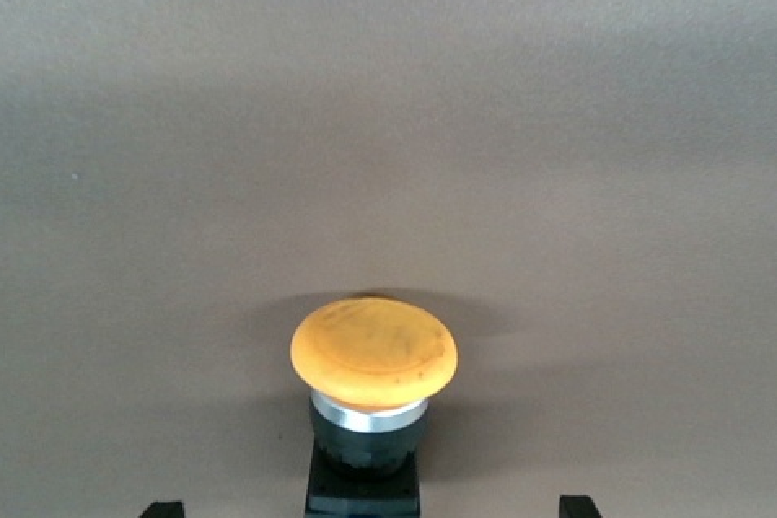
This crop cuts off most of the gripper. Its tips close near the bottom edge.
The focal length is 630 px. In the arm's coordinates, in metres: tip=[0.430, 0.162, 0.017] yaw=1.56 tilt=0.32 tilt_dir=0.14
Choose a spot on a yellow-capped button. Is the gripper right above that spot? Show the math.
Yellow-capped button: pixel (372, 352)
Going straight down, the gripper lands at: (376, 513)
Offset right in the image ≈ 0.001 m
Offset up in the image ≈ 0.048 m
Image right, in the arm's axes = (cos(yaw), sin(yaw)) = (cos(1.56), sin(1.56)) = (0.011, 1.000)
Image up, in the arm's axes = (-sin(yaw), cos(yaw)) = (-1.000, 0.011)
Move = offset right × image right + offset up × image up = 0.001 × (0.011, 1.000) + 0.048 × (-1.000, 0.011) = (-0.048, 0.002) m
Goal = tip + move = (0.430, 0.162) + (-0.048, 0.002) = (0.382, 0.164) m
Length of the move = √((-0.048)² + 0.002²) = 0.048 m
Lined up (within 0.02 m)? 0.048 ≥ 0.02, so no
